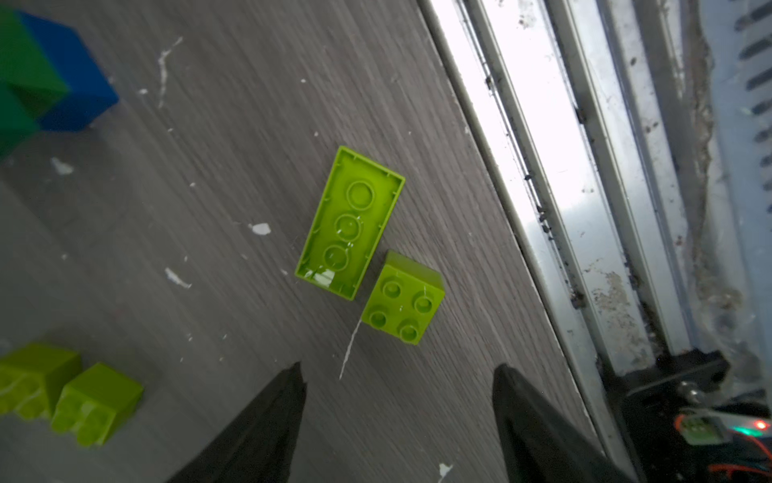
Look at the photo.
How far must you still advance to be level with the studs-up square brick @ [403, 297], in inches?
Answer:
1.5 in
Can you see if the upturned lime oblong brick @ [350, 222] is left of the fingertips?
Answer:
Yes
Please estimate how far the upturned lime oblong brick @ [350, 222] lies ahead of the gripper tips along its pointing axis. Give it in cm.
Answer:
5.7 cm
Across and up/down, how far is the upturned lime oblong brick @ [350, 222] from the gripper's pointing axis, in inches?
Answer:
Left 0.8 in / up 1.3 in
